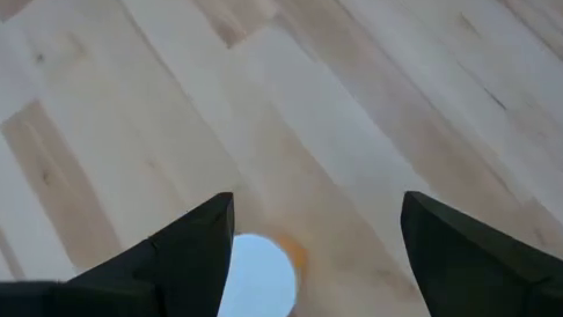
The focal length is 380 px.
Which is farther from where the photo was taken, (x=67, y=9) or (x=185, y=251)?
(x=67, y=9)

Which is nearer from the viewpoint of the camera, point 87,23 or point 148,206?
point 148,206

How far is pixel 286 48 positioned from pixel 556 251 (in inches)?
8.01

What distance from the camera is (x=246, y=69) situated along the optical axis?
0.848 feet

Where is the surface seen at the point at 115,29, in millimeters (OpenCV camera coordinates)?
(-128, -99, 283)

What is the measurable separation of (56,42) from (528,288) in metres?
0.34

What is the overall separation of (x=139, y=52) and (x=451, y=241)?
0.26m

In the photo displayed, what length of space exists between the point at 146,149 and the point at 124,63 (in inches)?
2.76

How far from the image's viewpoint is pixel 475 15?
233 mm

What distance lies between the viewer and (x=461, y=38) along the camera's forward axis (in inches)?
9.16

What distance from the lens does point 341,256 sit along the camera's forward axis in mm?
231

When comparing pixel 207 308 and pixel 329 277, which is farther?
pixel 329 277

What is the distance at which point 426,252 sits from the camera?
0.09 metres

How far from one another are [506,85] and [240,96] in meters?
0.17

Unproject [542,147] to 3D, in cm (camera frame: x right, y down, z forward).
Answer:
(15.3, -0.7, 21.6)

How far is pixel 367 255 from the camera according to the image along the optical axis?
22.8cm

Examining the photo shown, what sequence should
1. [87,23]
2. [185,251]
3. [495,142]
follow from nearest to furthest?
[185,251]
[495,142]
[87,23]

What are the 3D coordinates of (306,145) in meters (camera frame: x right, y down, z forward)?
(0.016, -0.009, 0.244)

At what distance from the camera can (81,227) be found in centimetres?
26.8

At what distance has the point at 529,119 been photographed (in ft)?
0.72

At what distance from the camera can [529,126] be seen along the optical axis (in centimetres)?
21.9

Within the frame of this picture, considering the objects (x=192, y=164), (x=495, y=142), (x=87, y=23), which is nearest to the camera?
(x=495, y=142)

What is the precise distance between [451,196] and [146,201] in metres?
0.20
